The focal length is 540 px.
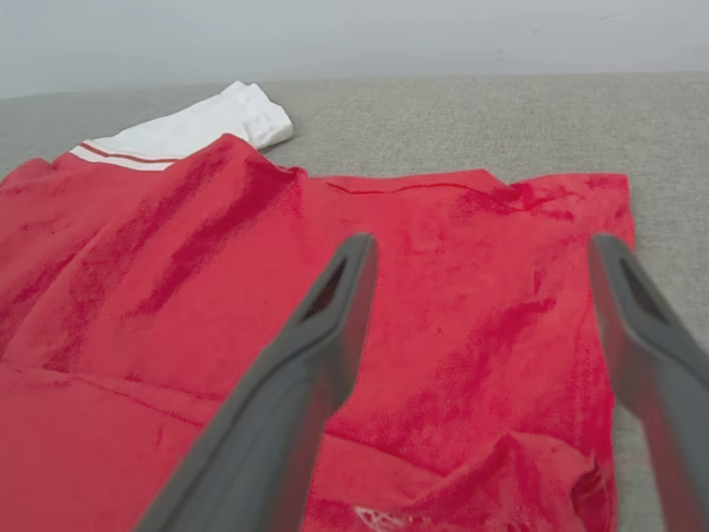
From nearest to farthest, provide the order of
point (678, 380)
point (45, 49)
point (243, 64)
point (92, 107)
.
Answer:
point (678, 380)
point (92, 107)
point (243, 64)
point (45, 49)

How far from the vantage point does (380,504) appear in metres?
0.18

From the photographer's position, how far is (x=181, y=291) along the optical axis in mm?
289

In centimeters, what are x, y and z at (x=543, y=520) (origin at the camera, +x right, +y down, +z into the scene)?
(5.4, 7.4, 15.3)

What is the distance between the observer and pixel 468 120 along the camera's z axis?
1.124 ft

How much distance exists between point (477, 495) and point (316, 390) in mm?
112

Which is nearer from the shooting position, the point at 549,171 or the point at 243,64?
the point at 549,171

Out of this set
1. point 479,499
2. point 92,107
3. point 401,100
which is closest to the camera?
point 479,499

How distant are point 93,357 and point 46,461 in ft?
0.16

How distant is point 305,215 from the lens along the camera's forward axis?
297mm

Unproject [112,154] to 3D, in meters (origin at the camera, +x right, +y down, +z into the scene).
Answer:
(-0.167, -0.080, 0.413)

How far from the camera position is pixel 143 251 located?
0.30 m

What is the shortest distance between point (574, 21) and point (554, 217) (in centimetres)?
35.4

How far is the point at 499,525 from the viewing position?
16.7 cm

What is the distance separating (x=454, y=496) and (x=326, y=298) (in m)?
0.10

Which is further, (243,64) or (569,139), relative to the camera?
(243,64)

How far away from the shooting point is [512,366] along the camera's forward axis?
20.3cm

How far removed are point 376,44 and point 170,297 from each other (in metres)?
0.42

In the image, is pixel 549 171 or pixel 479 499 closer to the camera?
pixel 479 499

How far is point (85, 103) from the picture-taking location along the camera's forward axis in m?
0.55

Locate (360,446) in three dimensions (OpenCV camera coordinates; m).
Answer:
(0.003, 0.063, 0.197)

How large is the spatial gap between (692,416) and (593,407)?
0.12 metres

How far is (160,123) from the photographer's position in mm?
446
